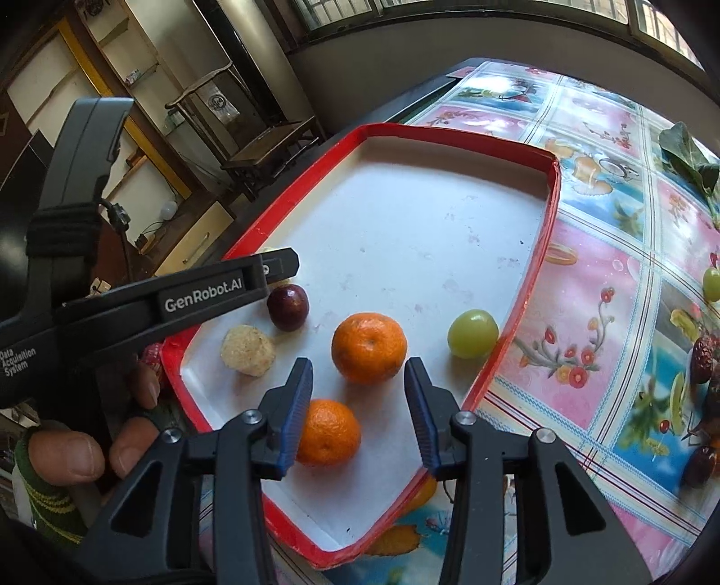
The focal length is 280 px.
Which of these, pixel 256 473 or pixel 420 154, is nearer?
pixel 256 473

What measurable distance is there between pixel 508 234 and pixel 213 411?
0.239 meters

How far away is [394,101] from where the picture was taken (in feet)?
1.104

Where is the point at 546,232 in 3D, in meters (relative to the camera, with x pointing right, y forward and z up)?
(0.102, 0.121, 0.034)

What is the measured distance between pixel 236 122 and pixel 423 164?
4.778 ft

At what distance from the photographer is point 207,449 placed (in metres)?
0.065

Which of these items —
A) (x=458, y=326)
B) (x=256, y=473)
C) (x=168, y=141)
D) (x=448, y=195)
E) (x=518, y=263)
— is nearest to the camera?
(x=256, y=473)

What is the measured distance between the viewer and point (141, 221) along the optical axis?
1.404m

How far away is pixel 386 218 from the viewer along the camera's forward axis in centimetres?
20.4

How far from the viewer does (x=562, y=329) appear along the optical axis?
4.84 inches

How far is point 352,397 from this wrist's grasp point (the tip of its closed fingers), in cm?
2.3

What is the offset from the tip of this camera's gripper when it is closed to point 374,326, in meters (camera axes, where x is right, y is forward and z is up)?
(0.007, -0.003, 0.023)

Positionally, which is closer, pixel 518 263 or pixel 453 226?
pixel 518 263

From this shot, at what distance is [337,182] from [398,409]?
0.210 m

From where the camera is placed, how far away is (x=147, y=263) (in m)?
1.338

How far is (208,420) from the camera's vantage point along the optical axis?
15.6cm

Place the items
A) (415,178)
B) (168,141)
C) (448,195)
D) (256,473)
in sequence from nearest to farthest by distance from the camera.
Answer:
(256,473), (448,195), (415,178), (168,141)

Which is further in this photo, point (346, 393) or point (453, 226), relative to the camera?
point (453, 226)

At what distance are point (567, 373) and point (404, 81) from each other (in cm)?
153.6

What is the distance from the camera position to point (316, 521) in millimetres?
111

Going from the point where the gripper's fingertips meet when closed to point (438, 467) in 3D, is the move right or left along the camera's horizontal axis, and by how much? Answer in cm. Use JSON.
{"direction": "right", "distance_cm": 2.1}

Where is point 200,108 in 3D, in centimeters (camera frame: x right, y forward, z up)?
(-83.6, 105.1, 101.0)

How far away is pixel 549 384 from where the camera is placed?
112mm

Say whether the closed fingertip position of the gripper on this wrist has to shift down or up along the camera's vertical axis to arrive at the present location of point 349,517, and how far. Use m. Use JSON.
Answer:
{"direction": "down", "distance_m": 0.076}

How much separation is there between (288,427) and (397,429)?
70 mm

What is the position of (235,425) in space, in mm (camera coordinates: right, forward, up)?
(-37, 71, -39)

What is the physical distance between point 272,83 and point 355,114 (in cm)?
57.3
